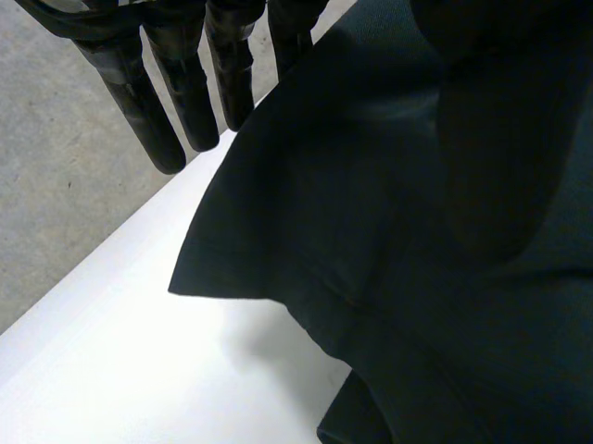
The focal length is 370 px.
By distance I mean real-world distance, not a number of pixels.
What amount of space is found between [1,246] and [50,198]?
0.315 ft

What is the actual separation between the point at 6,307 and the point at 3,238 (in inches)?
4.41

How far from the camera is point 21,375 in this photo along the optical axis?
434 mm

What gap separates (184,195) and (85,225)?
0.176 metres

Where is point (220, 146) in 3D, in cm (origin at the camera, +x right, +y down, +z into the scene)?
(-13.2, -13.6, 62.9)

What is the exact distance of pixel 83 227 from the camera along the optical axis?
586 millimetres

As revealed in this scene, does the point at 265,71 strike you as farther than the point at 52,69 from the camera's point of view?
Yes

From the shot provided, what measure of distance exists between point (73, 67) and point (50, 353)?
0.397 metres

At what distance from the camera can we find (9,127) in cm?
50.3

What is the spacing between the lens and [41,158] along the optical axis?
0.532 meters

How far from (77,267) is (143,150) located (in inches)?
8.64

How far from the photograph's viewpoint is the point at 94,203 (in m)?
0.586

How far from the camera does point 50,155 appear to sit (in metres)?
0.537

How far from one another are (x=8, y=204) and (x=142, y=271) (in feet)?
0.809

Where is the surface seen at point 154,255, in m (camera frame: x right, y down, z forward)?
(-0.189, 0.041, 0.480)

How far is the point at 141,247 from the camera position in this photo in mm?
515

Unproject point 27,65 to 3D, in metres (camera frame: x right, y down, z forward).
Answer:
(-0.372, -0.221, 0.497)

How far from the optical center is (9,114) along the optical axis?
0.499m

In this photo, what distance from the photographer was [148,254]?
489 millimetres
